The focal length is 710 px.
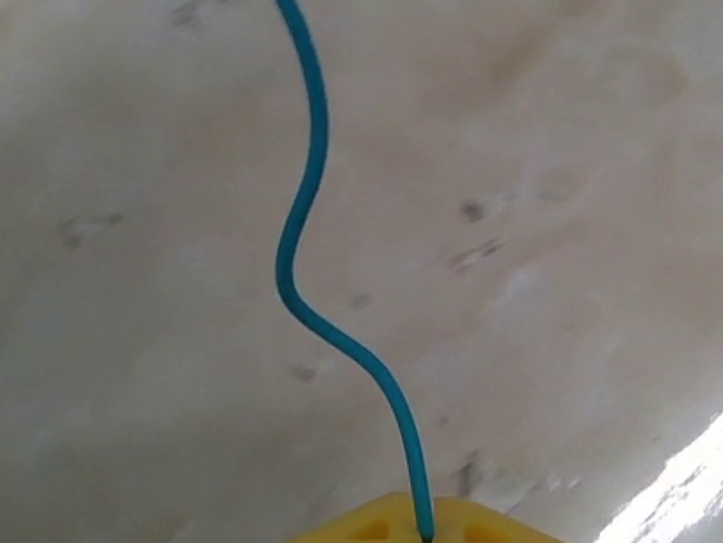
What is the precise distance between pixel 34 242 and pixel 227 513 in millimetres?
68

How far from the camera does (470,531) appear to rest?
0.267ft

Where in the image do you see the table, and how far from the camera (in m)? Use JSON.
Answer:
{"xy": [720, 77], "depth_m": 0.140}

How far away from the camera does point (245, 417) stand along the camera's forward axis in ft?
0.462

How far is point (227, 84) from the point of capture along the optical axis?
0.149 m

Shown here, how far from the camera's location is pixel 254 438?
14.0 centimetres

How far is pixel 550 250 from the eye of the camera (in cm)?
13.9

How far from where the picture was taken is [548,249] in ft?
0.456

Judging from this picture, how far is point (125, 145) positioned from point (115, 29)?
26mm

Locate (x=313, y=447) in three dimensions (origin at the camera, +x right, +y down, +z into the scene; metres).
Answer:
(-0.009, 0.035, 0.139)

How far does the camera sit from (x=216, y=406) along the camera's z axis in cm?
14.2

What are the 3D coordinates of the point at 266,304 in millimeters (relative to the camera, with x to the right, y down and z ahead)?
(-19, 7, 143)

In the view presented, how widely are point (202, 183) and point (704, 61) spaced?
0.107 m

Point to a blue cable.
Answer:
[315, 168]

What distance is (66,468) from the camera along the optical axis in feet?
0.469
